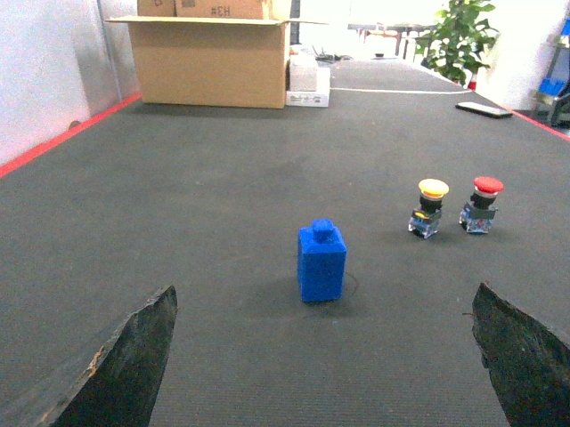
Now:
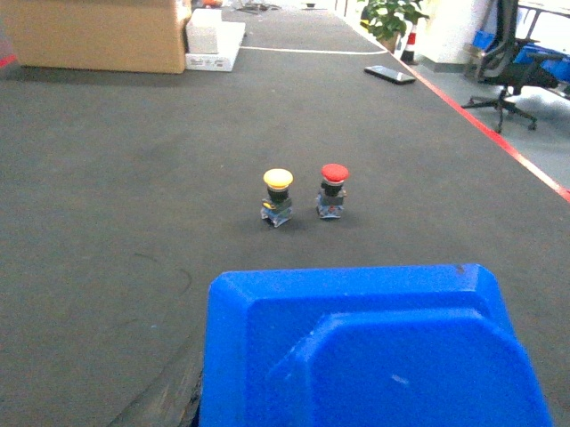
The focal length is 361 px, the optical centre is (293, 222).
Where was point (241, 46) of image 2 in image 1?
[330, 87]
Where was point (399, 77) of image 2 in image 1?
[496, 111]
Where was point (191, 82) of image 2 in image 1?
[292, 115]
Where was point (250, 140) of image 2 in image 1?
[368, 162]
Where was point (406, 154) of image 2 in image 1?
[531, 178]
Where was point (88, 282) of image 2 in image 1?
[257, 278]
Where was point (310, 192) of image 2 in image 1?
[448, 209]
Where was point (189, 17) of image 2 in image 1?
[289, 60]
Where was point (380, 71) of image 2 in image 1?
[474, 107]
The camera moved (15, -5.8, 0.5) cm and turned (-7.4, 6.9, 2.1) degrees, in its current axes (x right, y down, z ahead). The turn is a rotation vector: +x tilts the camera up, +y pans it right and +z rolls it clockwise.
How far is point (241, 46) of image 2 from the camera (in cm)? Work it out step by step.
Match in image 1: (330, 87)
Lens distortion: small
Without the rotation = (330, 87) rotated by (7.4, -6.9, -2.1) degrees = (281, 31)
Parallax in x = 281 - 241 = 40 px
Pixels from centre = 281 - 293 = -12 px
Depth = (focal length · move right - pixels from centre · move ahead) / parallax = (361 · 15 - (-12) · 0.5) / 40 = (5415 - (-6)) / 40 = 5421 / 40 = 135.5 cm
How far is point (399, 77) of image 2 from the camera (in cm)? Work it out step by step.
Match in image 1: (496, 111)
Lens distortion: small
Without the rotation = (496, 111) rotated by (7.4, -6.9, -2.1) degrees = (446, 59)
Parallax in x = 446 - 399 = 47 px
Pixels from centre = 446 - 293 = 153 px
Depth = (focal length · move right - pixels from centre · move ahead) / parallax = (361 · 15 - 153 · 0.5) / 47 = (5415 - 76.5) / 47 = 5338.5 / 47 = 113.6 cm
